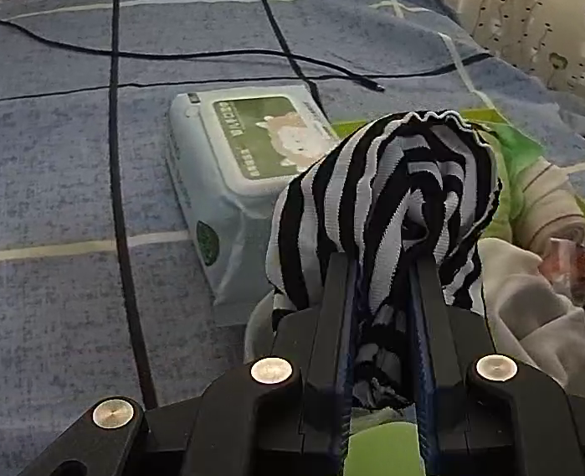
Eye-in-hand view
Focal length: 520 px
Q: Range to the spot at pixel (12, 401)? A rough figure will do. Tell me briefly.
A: 221 mm.
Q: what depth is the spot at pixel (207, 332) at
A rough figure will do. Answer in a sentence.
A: The spot at pixel (207, 332) sits about 266 mm away.
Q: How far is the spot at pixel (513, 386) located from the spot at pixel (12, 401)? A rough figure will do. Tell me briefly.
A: Best guess: 236 mm.
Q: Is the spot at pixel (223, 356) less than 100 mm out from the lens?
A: No.
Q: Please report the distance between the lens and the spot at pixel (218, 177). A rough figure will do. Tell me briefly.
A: Close to 250 mm.
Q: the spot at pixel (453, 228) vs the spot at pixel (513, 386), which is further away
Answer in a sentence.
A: The farther one is the spot at pixel (453, 228).
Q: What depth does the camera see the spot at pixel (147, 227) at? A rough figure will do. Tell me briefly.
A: Depth: 306 mm.
